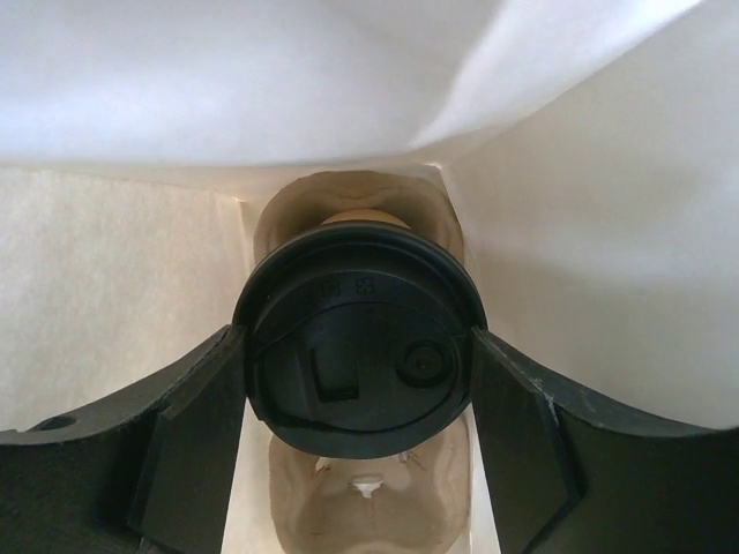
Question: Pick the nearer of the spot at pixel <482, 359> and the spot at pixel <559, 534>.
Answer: the spot at pixel <559, 534>

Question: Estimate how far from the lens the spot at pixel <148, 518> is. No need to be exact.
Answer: 75 mm

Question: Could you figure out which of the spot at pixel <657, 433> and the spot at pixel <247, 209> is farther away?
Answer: the spot at pixel <247, 209>

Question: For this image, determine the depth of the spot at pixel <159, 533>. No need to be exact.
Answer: 80 mm

